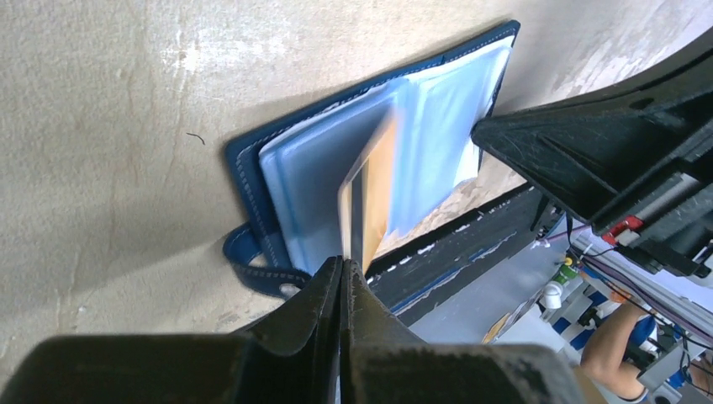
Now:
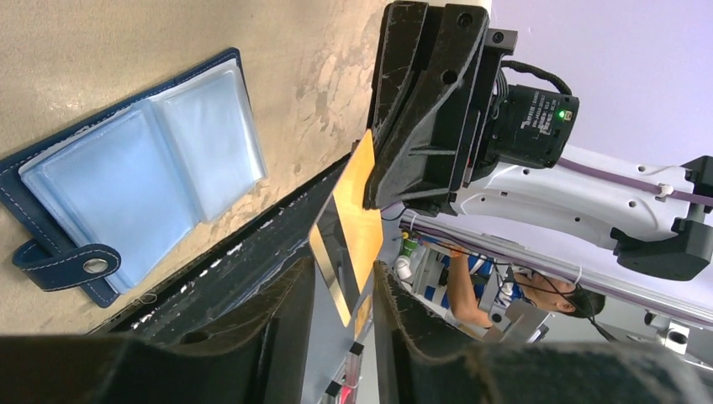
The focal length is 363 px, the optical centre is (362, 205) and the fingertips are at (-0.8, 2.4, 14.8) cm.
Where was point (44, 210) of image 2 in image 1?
[269, 198]
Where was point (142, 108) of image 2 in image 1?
[397, 88]
